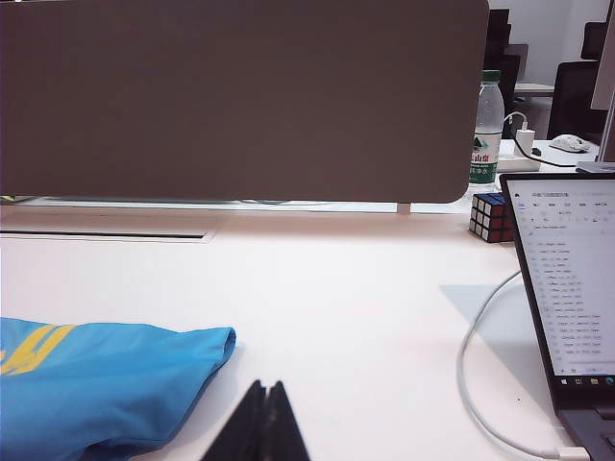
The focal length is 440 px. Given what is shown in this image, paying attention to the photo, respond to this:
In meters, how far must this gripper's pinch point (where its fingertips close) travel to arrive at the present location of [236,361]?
0.329

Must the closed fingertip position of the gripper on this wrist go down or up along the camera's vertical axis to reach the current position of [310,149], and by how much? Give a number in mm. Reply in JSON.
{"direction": "up", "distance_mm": 169}

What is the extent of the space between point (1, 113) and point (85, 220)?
21.3 centimetres

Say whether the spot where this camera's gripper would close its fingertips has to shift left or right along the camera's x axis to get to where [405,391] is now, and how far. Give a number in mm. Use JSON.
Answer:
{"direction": "right", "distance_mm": 87}

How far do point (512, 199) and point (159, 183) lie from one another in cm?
56.7

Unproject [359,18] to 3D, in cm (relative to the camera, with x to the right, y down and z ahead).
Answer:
(6.9, -30.8, 64.3)

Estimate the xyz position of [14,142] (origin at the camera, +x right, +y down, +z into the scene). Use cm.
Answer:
(-49.9, -14.5, 73.4)

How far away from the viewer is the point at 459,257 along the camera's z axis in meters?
0.623

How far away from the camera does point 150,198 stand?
772mm

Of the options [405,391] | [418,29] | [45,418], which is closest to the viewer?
[45,418]

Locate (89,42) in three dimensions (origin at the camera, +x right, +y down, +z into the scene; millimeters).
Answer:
(-340, -284, 668)

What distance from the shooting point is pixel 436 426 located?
33.4 cm

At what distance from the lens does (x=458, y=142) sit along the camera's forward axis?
0.718 meters

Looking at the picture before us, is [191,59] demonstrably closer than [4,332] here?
No

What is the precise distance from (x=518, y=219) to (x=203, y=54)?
1.677ft

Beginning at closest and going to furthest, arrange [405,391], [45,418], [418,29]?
[45,418] < [405,391] < [418,29]

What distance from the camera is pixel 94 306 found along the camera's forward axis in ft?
1.638

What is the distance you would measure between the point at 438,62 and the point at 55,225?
2.238 feet

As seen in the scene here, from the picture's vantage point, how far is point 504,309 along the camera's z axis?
1.608 ft

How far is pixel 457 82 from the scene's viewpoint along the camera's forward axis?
682mm

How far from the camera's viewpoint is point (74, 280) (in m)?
0.558

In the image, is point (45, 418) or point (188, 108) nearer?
point (45, 418)

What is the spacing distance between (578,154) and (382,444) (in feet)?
4.245

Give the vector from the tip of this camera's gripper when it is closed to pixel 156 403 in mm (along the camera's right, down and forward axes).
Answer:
(-100, 84, 210)

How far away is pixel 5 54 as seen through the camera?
2.222ft

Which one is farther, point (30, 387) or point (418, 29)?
point (418, 29)

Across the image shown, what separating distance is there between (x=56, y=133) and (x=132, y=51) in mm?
195
